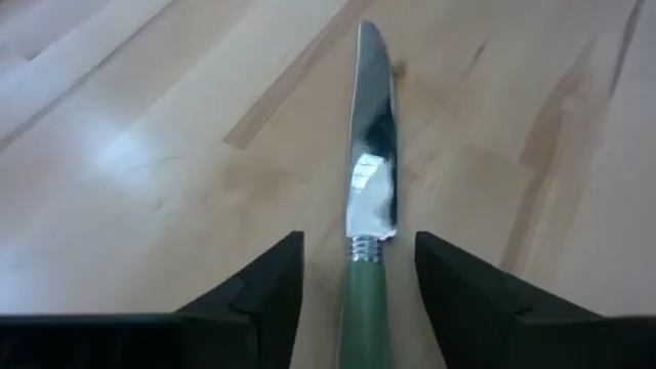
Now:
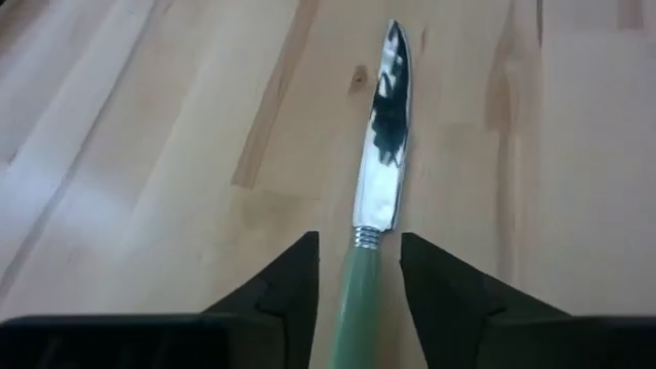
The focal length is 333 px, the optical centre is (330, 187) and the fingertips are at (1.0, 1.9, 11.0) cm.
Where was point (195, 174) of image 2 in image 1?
[191, 122]
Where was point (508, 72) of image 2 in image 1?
[565, 109]
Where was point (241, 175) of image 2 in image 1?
[236, 136]
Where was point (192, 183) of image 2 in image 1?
[184, 130]
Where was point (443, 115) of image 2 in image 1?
[473, 134]
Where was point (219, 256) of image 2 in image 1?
[186, 210]
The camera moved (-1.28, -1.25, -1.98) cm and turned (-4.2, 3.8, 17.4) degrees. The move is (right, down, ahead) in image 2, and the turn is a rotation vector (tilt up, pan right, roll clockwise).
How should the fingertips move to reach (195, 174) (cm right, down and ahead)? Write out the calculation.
Same point in image 1: (191, 122)
Lens distortion: small
Without the rotation = (191, 122) rotated by (4.2, -3.8, -17.4) degrees = (145, 144)
Shift in x = 145 - 195 = -50 px
Pixels from centre = 145 - 330 = -185 px
Depth = (focal length * move right - pixels from centre * move ahead) / shift = (333 * (-1.28) - (-185) * (-1.98)) / (-50) = (-426.24 - 366.3) / (-50) = -792.54 / (-50) = 15.9 cm
Right of the camera = (x - centre x) * depth / focal length = (195 - 330) * 15.9 / 333 = -6.4 cm
Down from the camera = (y - centre y) * depth / focal length = (174 - 187) * 15.9 / 333 = -0.6 cm
Offset = (right, down, depth) - fingertips = (-6.4, -0.6, 15.9) - (1.0, 1.9, 11.0) = (-7.4, -2.5, 4.9) cm
Between the fingers? no
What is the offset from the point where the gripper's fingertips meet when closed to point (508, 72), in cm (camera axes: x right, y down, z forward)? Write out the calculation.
Same point in image 1: (565, 109)
Lens distortion: small
Without the rotation = (565, 109) rotated by (4.2, -3.8, -17.4) degrees = (503, 24)
Shift in y = 24 - 72 = -48 px
Pixels from centre = 24 - 187 = -163 px
Depth = (focal length * move down - pixels from centre * move ahead) / shift = (333 * (-1.25) - (-163) * (-1.98)) / (-48) = (-416.25 - 322.74) / (-48) = -738.99 / (-48) = 15.4 cm
Right of the camera = (x - centre x) * depth / focal length = (508 - 330) * 15.4 / 333 = 8.2 cm
Down from the camera = (y - centre y) * depth / focal length = (72 - 187) * 15.4 / 333 = -5.3 cm
Offset = (right, down, depth) - fingertips = (8.2, -5.3, 15.4) - (1.0, 1.9, 11.0) = (7.2, -7.2, 4.4) cm
Between the fingers? no
